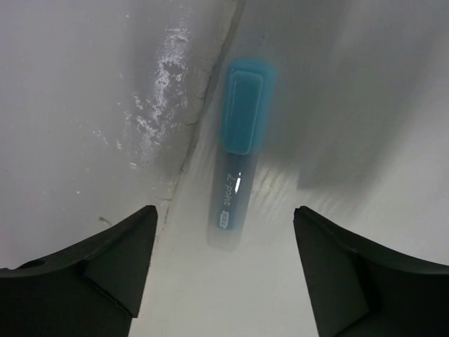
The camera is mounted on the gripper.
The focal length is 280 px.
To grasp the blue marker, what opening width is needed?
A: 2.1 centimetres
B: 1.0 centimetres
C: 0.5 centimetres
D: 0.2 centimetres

A

